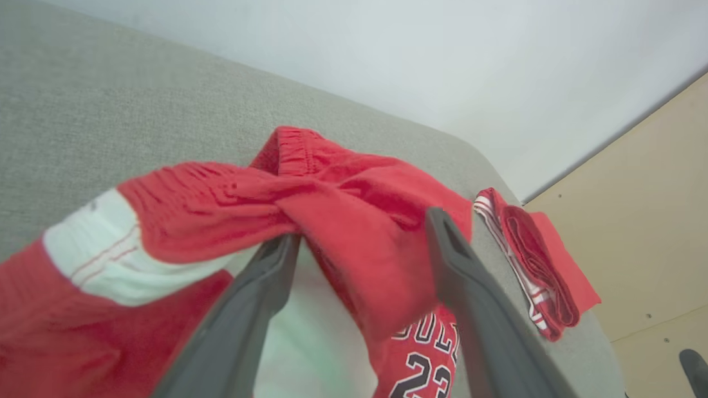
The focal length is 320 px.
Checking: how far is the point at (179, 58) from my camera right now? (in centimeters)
27.6cm
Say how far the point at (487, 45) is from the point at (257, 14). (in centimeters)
43.3cm
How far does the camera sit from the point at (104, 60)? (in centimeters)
22.3cm
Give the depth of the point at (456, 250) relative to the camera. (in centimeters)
8.7cm
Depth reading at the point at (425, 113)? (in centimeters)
70.3cm
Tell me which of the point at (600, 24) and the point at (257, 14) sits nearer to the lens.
the point at (257, 14)
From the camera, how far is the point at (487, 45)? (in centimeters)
60.7cm
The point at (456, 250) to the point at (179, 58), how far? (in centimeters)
29.6cm
